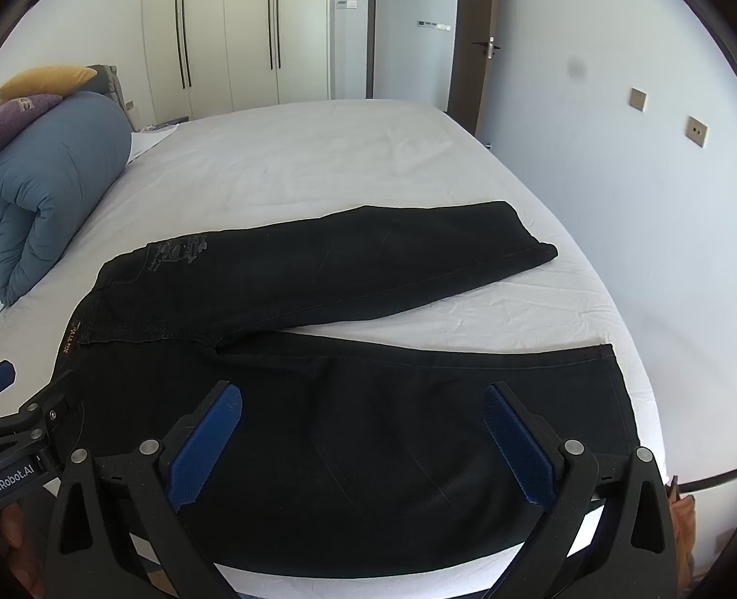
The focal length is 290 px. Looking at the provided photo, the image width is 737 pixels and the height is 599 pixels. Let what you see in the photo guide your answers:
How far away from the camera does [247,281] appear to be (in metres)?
0.43

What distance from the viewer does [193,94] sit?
190.1 cm

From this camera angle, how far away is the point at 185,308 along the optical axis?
1.270 feet

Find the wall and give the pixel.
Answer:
[631, 184]

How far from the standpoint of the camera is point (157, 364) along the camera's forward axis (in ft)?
1.07
